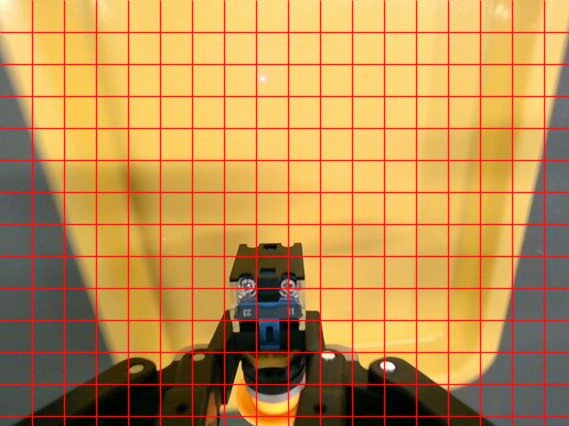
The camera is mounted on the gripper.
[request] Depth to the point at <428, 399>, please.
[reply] I'd say 93 millimetres.
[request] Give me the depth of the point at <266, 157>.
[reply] 210 millimetres from the camera.
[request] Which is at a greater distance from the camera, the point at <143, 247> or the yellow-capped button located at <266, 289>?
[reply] The point at <143, 247>.
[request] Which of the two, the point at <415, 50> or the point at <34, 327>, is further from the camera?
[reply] the point at <34, 327>
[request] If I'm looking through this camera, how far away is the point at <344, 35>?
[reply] I'd estimate 187 millimetres.
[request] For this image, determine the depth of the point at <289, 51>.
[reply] Looks like 188 millimetres.
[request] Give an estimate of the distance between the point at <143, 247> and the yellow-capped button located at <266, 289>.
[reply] Roughly 133 millimetres.
